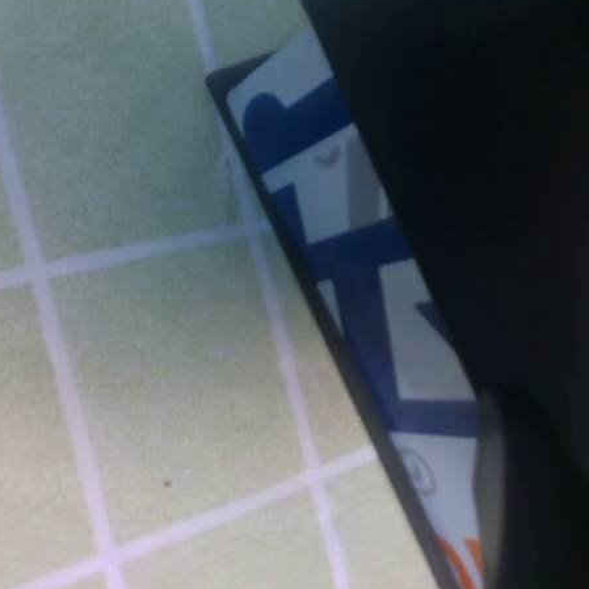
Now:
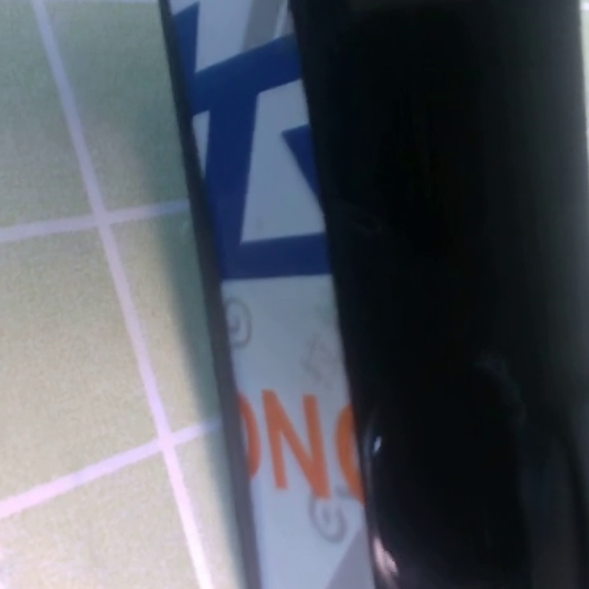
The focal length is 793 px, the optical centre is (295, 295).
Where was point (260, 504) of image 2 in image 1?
hidden
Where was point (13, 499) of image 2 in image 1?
[343, 458]
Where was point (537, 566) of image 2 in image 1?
moved
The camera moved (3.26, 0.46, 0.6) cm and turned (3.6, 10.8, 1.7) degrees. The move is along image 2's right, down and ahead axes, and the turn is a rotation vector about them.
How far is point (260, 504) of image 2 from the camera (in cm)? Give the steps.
In image 1: hidden, so can't triangulate
Depth ~ 15.9 cm
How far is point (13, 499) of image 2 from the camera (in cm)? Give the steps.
In image 1: (343, 458)
Lens distortion: small
Corrected for the turn = (343, 458) rotated by (-3.6, -10.8, -1.7) degrees = (198, 513)
Shift in x = 198 - 13 = 185 px
Pixels from centre = 198 - 295 = -97 px
Depth = (focal length * move right - pixels from centre * move ahead) / shift = (793 * 3.26 - (-97) * 0.6) / 185 = (2585.18 - (-58.2)) / 185 = 2643.38 / 185 = 14.3 cm
